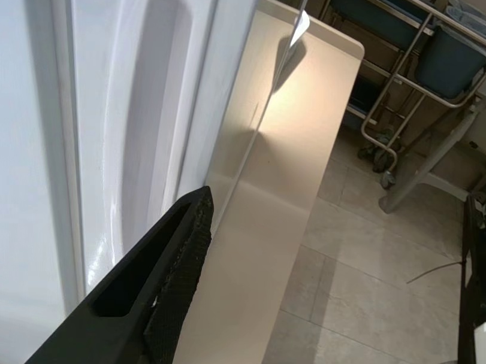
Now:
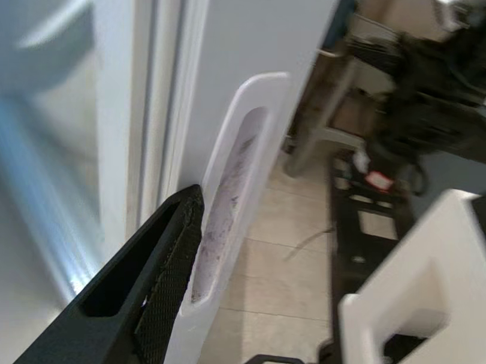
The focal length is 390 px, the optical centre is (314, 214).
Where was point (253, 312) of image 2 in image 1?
[330, 330]
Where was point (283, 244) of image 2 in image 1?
[367, 273]
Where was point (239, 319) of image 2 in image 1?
[316, 332]
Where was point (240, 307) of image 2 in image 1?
[319, 321]
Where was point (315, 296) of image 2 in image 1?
[389, 331]
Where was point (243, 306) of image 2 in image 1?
[321, 321]
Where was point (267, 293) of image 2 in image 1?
[345, 315]
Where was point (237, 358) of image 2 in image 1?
out of view
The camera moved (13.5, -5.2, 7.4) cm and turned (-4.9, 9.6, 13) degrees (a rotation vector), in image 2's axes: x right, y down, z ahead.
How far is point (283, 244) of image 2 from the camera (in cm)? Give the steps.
In image 1: (367, 273)
Lens distortion: small
Without the rotation = (367, 273) rotated by (4.9, -9.6, -13) degrees = (310, 233)
Shift in x = 310 - 283 = 27 px
Pixels from centre = 310 - 314 = -4 px
Depth = (focal length * move right - pixels from centre * move ahead) / shift = (390 * 13.5 - (-4) * 7.4) / 27 = (5265 - (-29.6)) / 27 = 5294.6 / 27 = 196.1 cm
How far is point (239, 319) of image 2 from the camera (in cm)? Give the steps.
In image 1: (316, 332)
Lens distortion: small
Without the rotation = (316, 332) rotated by (4.9, -9.6, -13) degrees = (274, 301)
Shift in x = 274 - 239 = 35 px
Pixels from centre = 274 - 314 = -40 px
Depth = (focal length * move right - pixels from centre * move ahead) / shift = (390 * 13.5 - (-40) * 7.4) / 35 = (5265 - (-296)) / 35 = 5561 / 35 = 158.9 cm
